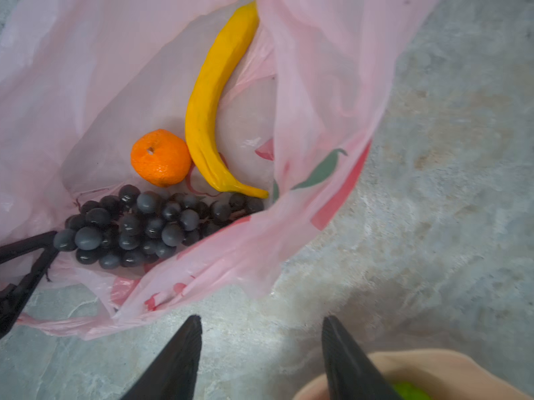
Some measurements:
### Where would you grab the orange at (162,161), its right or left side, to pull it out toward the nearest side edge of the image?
left

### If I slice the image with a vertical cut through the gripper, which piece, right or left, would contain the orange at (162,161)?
left

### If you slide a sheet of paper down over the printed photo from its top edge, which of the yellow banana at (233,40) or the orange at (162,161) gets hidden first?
the yellow banana

